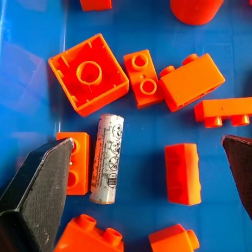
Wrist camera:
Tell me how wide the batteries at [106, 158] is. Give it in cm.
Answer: 1.3 centimeters
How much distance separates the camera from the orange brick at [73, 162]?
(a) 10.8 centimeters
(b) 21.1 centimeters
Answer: (a) 10.8 centimeters
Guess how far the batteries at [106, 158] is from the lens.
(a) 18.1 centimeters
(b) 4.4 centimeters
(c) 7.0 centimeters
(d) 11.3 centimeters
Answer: (d) 11.3 centimeters
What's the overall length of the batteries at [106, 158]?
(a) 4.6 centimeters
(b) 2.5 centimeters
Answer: (a) 4.6 centimeters
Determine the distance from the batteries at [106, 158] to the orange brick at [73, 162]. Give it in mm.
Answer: 17 millimeters
